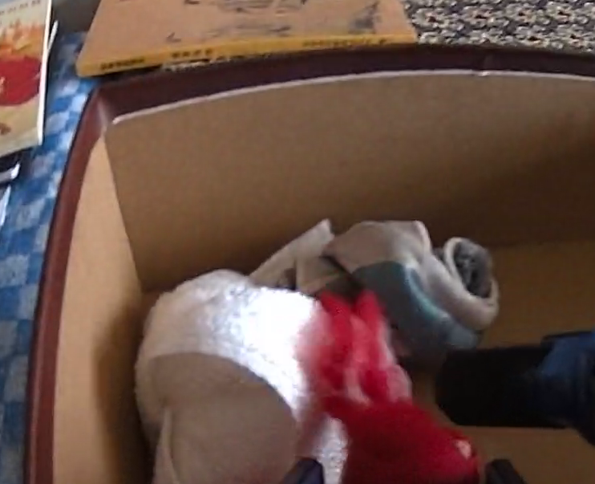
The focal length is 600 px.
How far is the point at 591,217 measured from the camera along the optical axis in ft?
0.95

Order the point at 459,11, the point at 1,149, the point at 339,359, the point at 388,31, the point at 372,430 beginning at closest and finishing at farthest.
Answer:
the point at 372,430, the point at 339,359, the point at 1,149, the point at 388,31, the point at 459,11

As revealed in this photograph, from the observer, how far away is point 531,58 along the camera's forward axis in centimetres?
23.1

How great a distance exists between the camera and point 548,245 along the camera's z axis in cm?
29.6

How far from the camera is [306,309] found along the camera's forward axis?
189mm

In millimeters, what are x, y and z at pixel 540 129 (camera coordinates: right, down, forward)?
(107, -53, 250)

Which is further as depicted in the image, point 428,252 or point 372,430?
point 428,252

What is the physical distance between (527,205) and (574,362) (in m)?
0.20

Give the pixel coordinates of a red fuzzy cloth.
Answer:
(399,476)

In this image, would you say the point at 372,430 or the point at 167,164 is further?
the point at 167,164

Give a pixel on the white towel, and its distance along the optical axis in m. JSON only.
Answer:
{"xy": [223, 372], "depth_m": 0.166}

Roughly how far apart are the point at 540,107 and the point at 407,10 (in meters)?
0.29

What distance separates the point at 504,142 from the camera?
0.25 m

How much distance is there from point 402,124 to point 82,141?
0.412ft

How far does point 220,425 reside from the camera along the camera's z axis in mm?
172

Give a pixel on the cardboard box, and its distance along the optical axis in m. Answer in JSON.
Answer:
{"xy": [479, 154], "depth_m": 0.255}

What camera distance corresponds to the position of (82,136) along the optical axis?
18.3 cm

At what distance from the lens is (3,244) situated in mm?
321

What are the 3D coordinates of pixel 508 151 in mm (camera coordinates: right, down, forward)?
(93, -43, 256)

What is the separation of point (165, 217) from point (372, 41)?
0.26 metres
